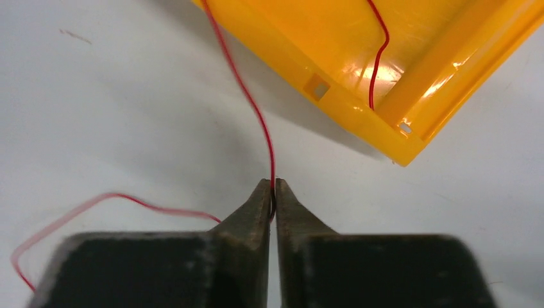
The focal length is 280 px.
Estimate depth: pixel (222, 50). 0.17 m
Give me the range from the camera to the yellow tray located at (333, 38). 0.16 m
Depth reading at pixel (340, 133)? 0.17 m
Out of pixel (190, 181) and pixel (417, 183), which one is the farther away? pixel (190, 181)
What's the spatial distance between the yellow tray located at (333, 38) and pixel (442, 217)? 0.12 m
